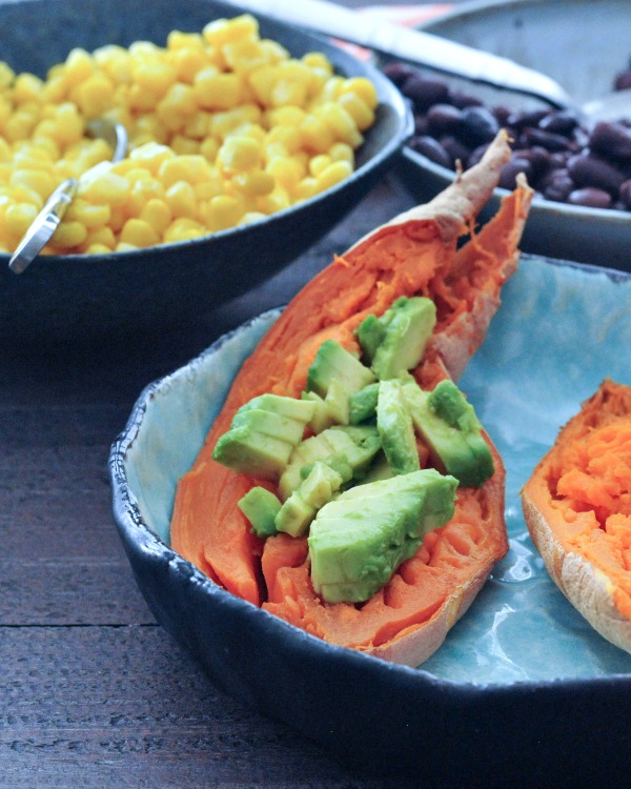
Which is closest to the camera between the avocado chunk at 375,532 and point 426,378?
=> the avocado chunk at 375,532
Which is closest to the camera between the metal spoon at 64,198 and the black bean at 594,173?
=> the metal spoon
Which is closest to the camera between the sweet potato boat at 285,369 and point 194,136?
=> the sweet potato boat at 285,369
Which is closest to the camera between point 147,209 and point 280,593?
=> point 280,593
Not the pixel distance, the real one: how far is the sweet potato boat at 285,369 from the metal spoon at 64,198? A rough figure will do.
=> 8 cm
What is the distance between point 147,209 and the black bean at 594,173, measured point to point? A rough figure will do.
=> 14 cm
